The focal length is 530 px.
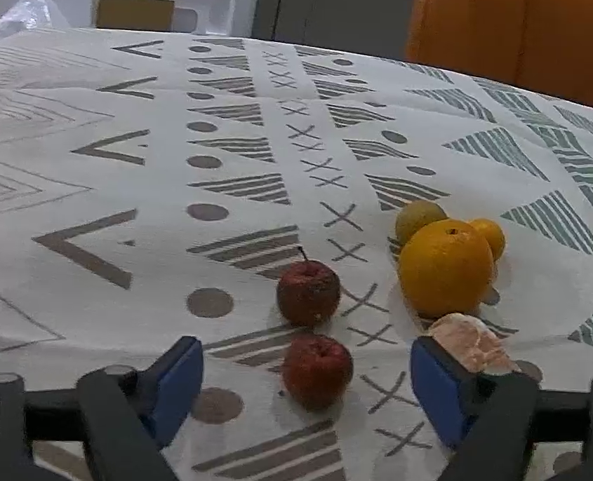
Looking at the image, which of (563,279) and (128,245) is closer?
(128,245)

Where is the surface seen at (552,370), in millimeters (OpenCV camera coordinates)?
(111, 58, 203)

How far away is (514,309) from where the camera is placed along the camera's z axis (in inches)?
9.10

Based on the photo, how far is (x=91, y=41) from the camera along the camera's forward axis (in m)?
0.409

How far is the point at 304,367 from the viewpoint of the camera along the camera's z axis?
0.170 metres

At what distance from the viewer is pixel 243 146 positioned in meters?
0.298

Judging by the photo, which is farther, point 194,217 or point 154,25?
point 154,25

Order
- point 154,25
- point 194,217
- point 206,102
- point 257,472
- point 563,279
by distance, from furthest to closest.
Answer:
point 154,25
point 206,102
point 563,279
point 194,217
point 257,472

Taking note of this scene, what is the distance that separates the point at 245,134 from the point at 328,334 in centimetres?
15.5

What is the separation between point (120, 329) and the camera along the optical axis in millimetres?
184

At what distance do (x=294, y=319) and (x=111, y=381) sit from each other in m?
0.111

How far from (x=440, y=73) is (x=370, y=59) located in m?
0.072

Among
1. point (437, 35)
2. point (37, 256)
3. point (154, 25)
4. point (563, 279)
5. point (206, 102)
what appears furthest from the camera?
point (154, 25)

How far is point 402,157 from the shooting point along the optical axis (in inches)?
12.53

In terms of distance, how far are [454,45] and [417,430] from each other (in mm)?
615

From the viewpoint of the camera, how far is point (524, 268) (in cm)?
25.4

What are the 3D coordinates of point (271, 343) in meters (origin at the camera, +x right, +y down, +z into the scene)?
(-0.009, 0.039, 0.195)

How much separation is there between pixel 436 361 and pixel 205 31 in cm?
164.0

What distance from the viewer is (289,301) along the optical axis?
0.650ft

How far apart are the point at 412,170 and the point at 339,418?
0.171 metres

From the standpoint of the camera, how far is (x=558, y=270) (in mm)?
258

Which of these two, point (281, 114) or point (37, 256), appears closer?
point (37, 256)

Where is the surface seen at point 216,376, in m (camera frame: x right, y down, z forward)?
(-0.028, 0.048, 0.179)
